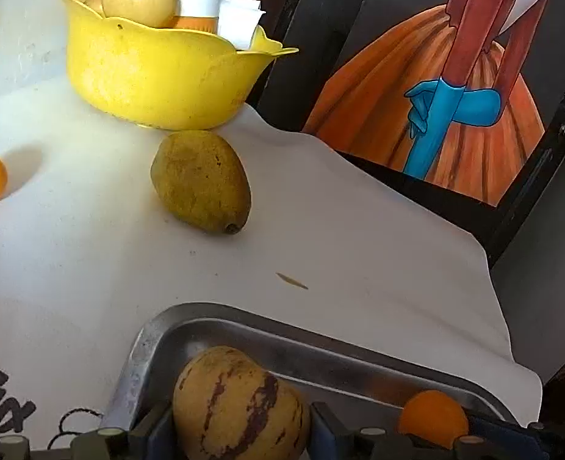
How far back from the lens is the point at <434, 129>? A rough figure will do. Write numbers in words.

Eighty-five centimetres

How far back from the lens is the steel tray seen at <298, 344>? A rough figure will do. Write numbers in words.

Twenty centimetres

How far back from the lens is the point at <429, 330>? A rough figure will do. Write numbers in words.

Twenty-eight centimetres

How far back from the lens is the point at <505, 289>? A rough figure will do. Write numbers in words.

One hundred thirty-four centimetres

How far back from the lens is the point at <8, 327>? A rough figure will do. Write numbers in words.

Sixteen centimetres

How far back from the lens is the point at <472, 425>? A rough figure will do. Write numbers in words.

Eighteen centimetres

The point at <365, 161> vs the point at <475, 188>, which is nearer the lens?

The point at <365, 161>

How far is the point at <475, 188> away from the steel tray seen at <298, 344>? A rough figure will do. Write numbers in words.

Ninety-one centimetres

